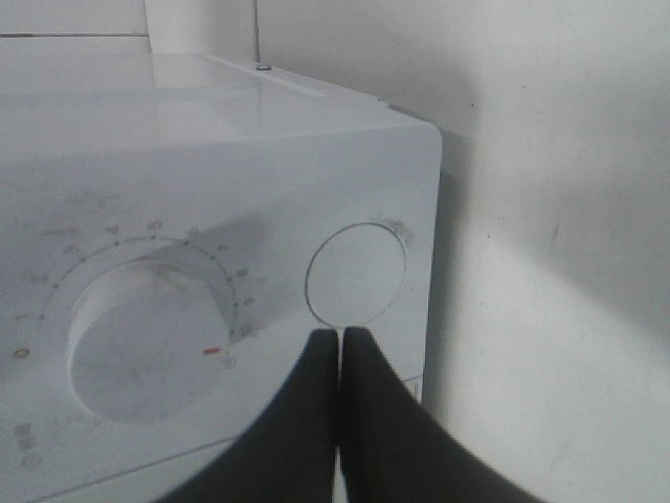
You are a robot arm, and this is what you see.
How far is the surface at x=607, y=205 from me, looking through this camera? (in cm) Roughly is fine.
It's about 13cm away.
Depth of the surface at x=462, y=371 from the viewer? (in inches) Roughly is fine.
Maybe 8in.
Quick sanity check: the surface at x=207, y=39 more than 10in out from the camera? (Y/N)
Y.
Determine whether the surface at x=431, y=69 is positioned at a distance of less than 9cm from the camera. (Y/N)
N.
